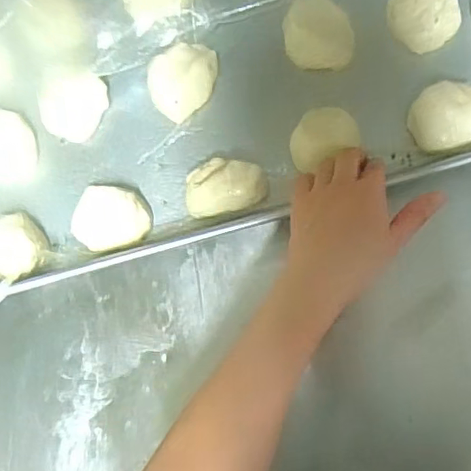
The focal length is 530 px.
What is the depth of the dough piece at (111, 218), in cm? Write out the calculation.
Edges: (70, 221), (152, 221)
Actual size ≈ 7.7 cm
Apparent size = 152 - 70 = 82 px
Distance = focal length · actual size / apparent size = 530 · 7.7 / 82 = 49.8 cm
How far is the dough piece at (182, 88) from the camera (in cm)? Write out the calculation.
Edges: (181, 42), (181, 124)
Actual size ≈ 7.6 cm
Apparent size = 124 - 42 = 82 px
Distance = focal length · actual size / apparent size = 530 · 7.6 / 82 = 49.1 cm
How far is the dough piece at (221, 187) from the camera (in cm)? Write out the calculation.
Edges: (185, 187), (268, 187)
Actual size ≈ 7.5 cm
Apparent size = 268 - 185 = 83 px
Distance = focal length · actual size / apparent size = 530 · 7.5 / 83 = 47.9 cm
